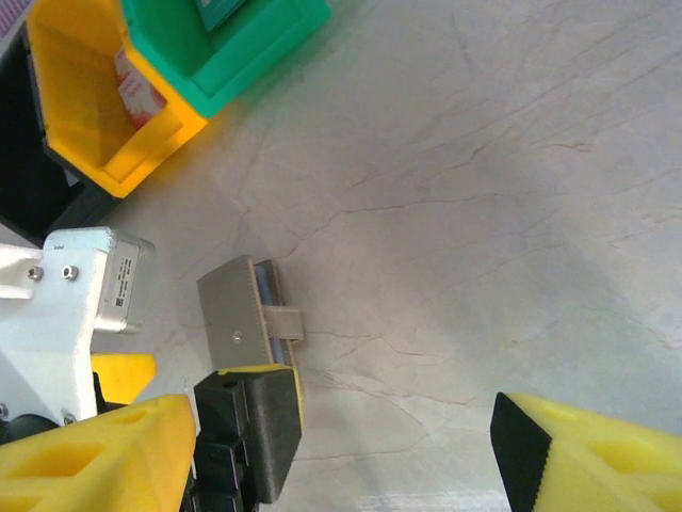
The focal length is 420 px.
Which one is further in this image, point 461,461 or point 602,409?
point 461,461

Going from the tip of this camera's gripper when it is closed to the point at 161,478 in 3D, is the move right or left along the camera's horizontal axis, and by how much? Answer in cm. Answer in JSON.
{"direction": "left", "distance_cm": 3.5}

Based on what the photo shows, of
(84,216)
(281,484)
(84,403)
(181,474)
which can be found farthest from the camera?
(84,216)

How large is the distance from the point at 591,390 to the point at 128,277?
21.9cm

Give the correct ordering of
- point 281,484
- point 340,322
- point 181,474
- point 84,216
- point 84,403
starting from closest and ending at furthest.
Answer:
point 181,474 < point 84,403 < point 281,484 < point 340,322 < point 84,216

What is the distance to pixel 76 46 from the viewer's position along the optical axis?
1.282ft

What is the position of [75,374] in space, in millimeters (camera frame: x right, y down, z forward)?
(-94, 42, 149)

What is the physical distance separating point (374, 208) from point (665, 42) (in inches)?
6.47

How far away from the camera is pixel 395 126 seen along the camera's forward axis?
26.4 centimetres

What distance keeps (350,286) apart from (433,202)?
7.6 centimetres

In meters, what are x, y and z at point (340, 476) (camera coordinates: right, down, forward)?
(0.003, 0.143, 0.273)

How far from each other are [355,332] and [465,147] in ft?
0.431

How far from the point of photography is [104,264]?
0.160 metres

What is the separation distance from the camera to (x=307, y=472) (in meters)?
0.287

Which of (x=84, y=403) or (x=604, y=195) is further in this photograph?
(x=604, y=195)

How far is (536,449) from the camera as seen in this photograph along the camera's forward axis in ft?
0.243

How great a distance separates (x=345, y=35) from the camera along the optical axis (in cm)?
28.7

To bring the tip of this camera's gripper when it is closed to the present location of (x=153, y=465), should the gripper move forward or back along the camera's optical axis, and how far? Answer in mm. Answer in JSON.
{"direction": "back", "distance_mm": 17}

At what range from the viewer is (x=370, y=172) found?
0.272m

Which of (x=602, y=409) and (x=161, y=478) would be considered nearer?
(x=161, y=478)

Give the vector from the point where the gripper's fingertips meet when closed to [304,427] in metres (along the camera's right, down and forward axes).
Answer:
(-0.024, 0.082, 0.196)

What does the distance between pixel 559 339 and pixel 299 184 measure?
19.1 centimetres

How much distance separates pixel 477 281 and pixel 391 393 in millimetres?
87

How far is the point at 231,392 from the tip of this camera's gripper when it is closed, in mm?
88

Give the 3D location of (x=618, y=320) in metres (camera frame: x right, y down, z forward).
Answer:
(0.135, 0.030, 0.198)

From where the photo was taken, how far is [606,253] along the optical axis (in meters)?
0.201

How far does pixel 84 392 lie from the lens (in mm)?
152
